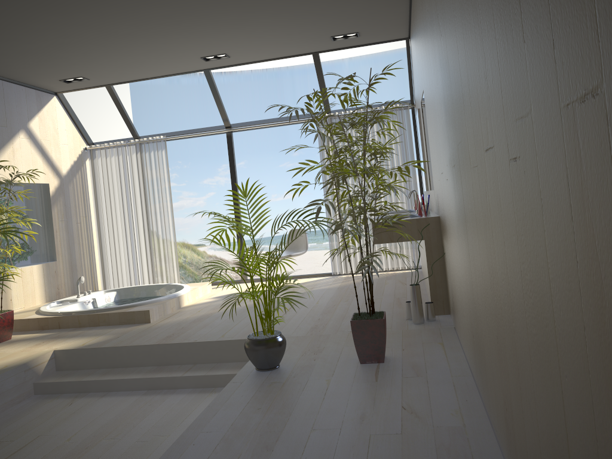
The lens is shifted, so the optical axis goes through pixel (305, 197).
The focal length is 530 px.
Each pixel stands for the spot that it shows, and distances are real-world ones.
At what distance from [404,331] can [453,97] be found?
79.0 inches

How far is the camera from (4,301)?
5671 mm

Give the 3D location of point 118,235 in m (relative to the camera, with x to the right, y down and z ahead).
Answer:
(-2.59, 0.52, 7.33)

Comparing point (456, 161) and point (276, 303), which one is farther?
point (276, 303)

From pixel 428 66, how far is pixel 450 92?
1308 millimetres

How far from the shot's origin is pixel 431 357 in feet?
10.2

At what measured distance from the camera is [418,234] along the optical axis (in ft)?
13.7

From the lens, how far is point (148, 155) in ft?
23.9

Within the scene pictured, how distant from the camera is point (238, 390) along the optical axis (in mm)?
2900

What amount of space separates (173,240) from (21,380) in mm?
3390

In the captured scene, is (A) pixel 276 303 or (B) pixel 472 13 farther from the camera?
(A) pixel 276 303

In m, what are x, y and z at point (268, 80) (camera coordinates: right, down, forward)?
(-1.25, -3.84, 17.41)

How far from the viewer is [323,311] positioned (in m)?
4.75

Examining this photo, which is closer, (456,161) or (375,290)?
(456,161)

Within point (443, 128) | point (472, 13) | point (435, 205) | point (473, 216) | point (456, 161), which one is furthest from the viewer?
point (435, 205)

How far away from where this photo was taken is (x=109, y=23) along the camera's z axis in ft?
15.4

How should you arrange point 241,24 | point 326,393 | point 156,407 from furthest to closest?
1. point 241,24
2. point 156,407
3. point 326,393

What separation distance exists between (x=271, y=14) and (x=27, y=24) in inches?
82.7

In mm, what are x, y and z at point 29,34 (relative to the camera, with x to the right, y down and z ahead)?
(-2490, -1472, 4765)

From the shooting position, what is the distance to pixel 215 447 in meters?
2.23

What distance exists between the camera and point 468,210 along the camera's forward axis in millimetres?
2193

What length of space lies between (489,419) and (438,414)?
21 cm

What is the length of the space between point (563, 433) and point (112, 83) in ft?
22.0
